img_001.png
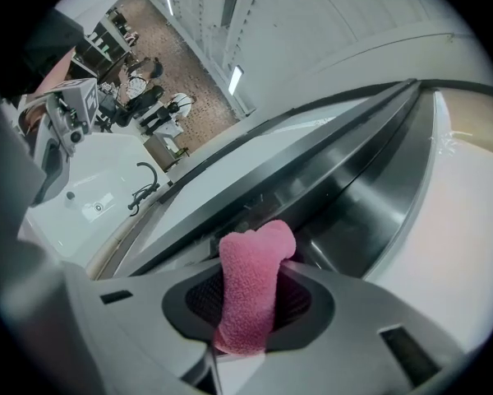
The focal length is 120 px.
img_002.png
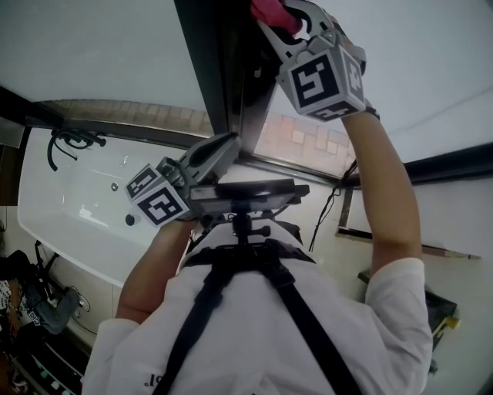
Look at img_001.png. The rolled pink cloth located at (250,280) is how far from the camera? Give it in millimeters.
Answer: roughly 73 mm
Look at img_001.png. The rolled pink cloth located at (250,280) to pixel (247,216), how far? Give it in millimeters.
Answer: roughly 64 mm
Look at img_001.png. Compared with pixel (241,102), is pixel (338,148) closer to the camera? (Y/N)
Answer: Y
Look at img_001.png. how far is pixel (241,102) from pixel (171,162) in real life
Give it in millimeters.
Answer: roughly 2313 mm
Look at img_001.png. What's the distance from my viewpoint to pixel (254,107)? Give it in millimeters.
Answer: roughly 2461 mm
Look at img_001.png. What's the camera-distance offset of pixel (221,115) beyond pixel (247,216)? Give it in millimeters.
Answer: roughly 2648 mm
